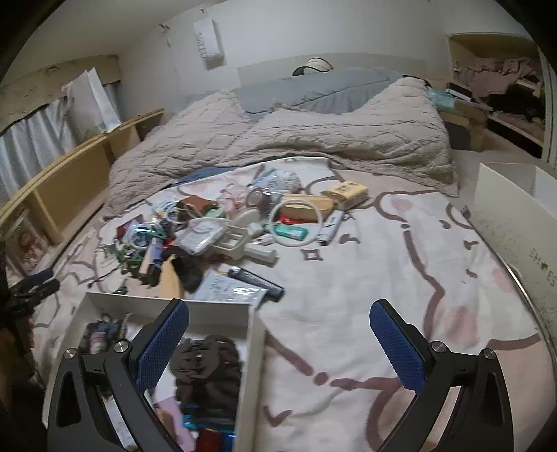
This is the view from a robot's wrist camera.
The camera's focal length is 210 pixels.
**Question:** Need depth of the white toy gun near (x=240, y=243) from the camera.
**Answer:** About 30.3cm.

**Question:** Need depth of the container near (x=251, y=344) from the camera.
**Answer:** About 15.8cm.

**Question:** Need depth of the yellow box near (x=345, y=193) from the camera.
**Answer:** About 34.8cm.

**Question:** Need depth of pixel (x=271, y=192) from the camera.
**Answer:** About 39.7cm.

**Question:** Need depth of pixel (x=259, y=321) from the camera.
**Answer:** About 19.3cm.

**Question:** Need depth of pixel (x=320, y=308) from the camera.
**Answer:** About 22.4cm.

